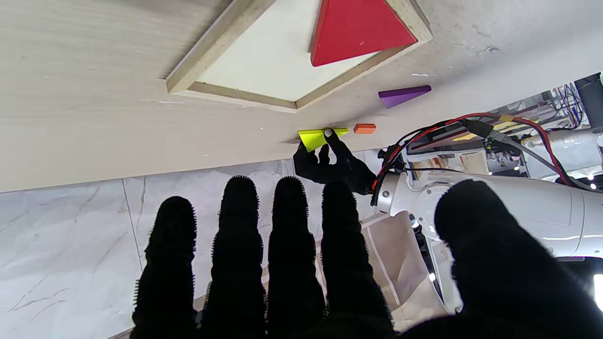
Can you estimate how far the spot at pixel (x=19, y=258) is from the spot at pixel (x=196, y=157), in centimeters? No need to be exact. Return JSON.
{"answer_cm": 30}

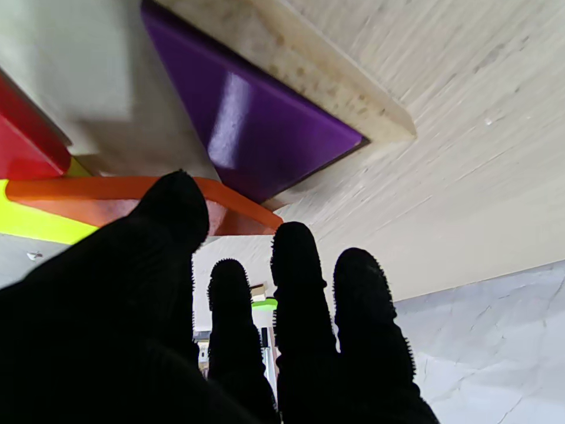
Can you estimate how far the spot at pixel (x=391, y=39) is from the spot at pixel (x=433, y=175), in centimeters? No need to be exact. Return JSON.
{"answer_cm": 8}

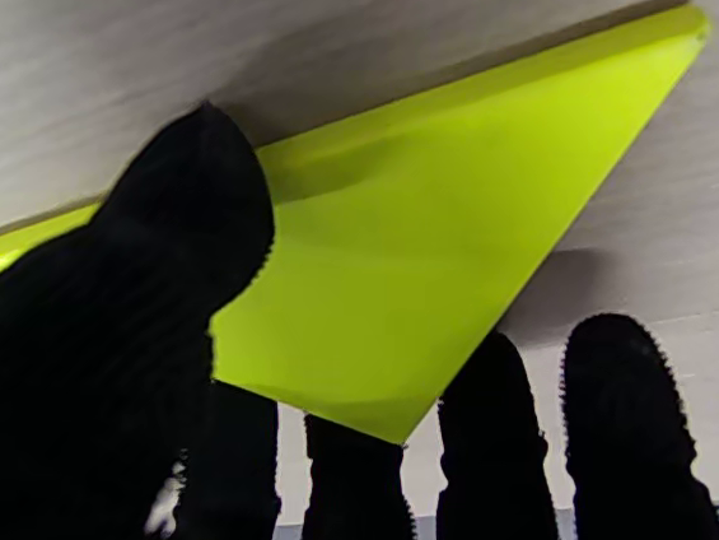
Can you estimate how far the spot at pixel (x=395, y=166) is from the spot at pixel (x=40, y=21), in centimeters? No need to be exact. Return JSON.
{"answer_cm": 5}

